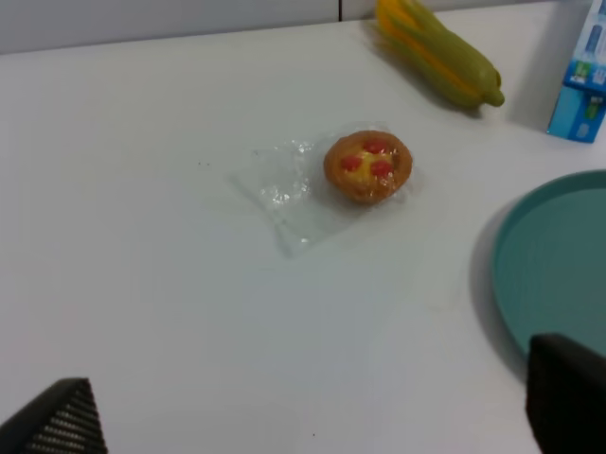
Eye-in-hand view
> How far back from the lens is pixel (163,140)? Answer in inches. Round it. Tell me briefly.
In camera coordinates, pixel (163,140) has a depth of 22 in.
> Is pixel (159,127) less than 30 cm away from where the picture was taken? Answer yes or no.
no
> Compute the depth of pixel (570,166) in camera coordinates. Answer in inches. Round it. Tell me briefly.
From the lens, pixel (570,166) is about 20 in away.
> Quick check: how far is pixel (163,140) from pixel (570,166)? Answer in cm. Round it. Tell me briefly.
The distance from pixel (163,140) to pixel (570,166) is 37 cm.
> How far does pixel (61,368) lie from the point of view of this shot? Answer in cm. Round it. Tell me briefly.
The estimated depth of pixel (61,368) from the camera is 40 cm.
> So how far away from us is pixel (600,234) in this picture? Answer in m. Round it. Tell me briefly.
The camera is separated from pixel (600,234) by 0.46 m.
